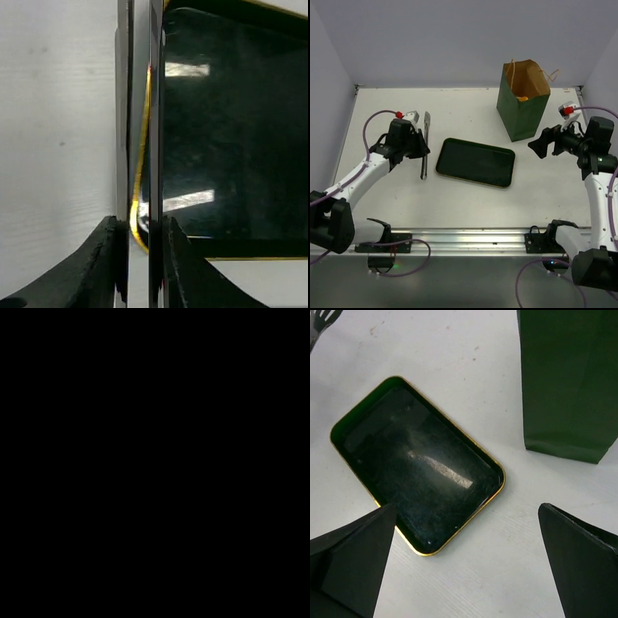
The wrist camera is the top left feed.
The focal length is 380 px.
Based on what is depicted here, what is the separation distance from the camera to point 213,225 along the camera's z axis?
0.287m

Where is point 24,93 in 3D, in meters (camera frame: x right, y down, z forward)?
(-0.079, -0.036, 0.234)

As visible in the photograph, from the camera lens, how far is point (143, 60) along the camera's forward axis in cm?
25.6

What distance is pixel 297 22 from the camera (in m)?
0.285

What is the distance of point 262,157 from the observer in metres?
0.297

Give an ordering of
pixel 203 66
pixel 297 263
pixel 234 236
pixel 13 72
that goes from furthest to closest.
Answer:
pixel 297 263 > pixel 234 236 > pixel 203 66 > pixel 13 72

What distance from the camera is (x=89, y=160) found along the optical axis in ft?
0.826

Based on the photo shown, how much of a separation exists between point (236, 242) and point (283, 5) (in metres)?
0.188

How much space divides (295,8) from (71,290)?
29.1 centimetres

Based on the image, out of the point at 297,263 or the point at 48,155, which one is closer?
the point at 48,155

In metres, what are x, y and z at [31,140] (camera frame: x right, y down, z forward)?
(-0.076, -0.008, 0.238)

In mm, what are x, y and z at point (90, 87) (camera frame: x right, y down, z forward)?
(-41, -43, 248)

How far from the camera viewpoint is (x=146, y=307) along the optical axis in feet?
0.903

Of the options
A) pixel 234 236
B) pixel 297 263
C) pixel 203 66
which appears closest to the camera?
pixel 203 66

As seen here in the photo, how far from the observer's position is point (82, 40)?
0.244 meters

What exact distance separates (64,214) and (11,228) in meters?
0.033

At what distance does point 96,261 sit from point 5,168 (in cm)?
15.7

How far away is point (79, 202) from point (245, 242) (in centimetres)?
13.3

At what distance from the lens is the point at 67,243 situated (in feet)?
0.825

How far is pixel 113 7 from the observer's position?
24.8 centimetres

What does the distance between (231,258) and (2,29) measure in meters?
0.212

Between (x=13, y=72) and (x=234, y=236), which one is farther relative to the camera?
(x=234, y=236)

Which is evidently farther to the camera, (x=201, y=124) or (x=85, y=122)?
(x=201, y=124)
